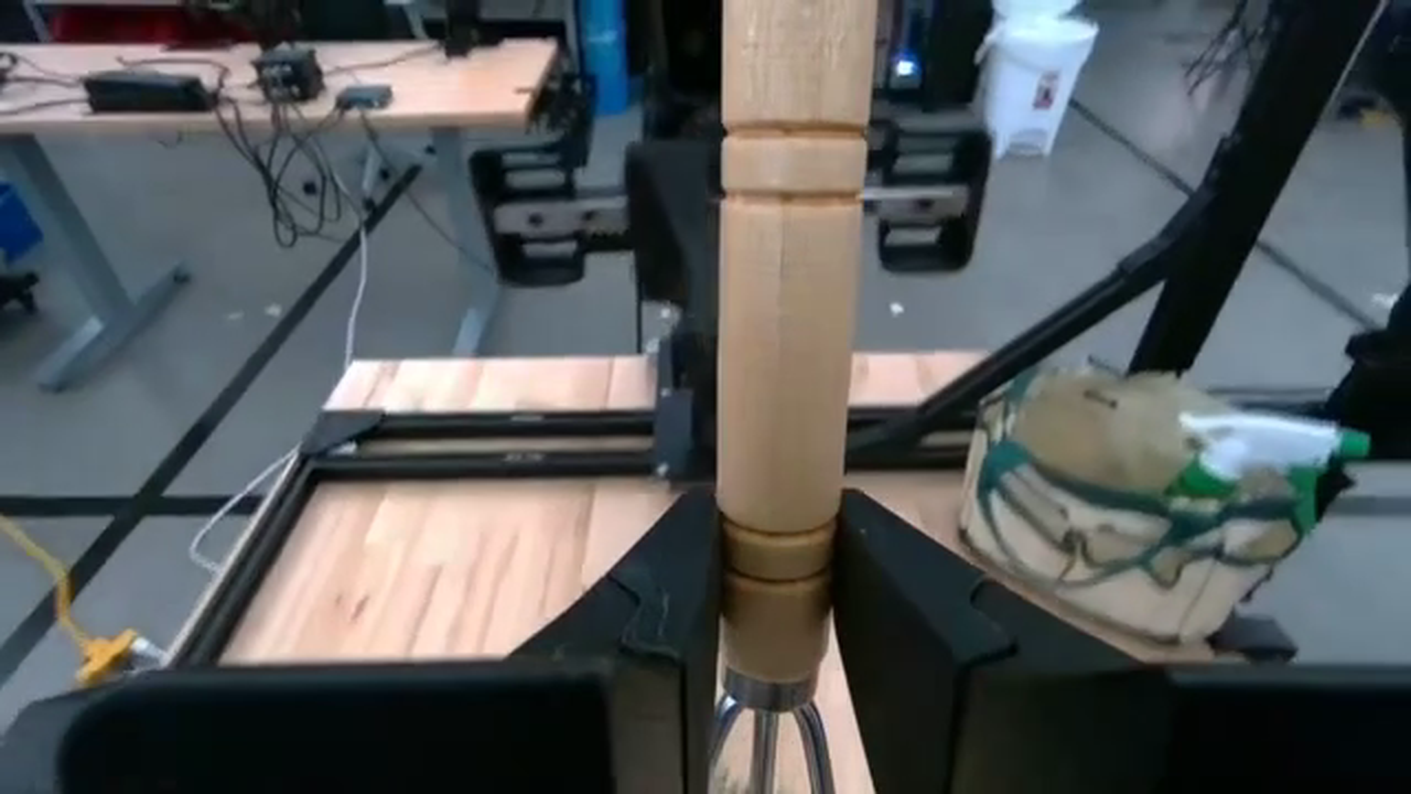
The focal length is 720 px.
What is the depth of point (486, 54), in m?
2.16
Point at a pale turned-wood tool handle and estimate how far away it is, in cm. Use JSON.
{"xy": [796, 80], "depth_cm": 7.7}
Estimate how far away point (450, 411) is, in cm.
69.2
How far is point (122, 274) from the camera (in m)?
2.67
